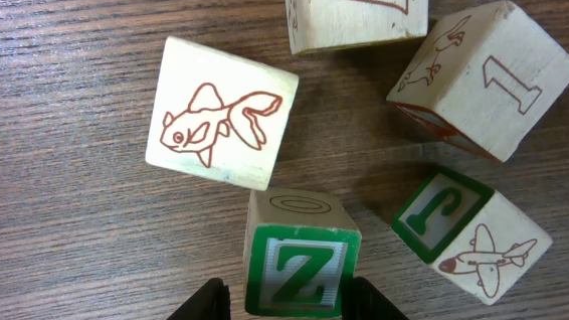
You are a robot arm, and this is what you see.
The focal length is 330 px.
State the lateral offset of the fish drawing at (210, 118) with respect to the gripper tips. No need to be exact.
2 centimetres left

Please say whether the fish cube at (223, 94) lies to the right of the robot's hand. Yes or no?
no

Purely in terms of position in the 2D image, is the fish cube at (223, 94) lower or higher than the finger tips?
higher

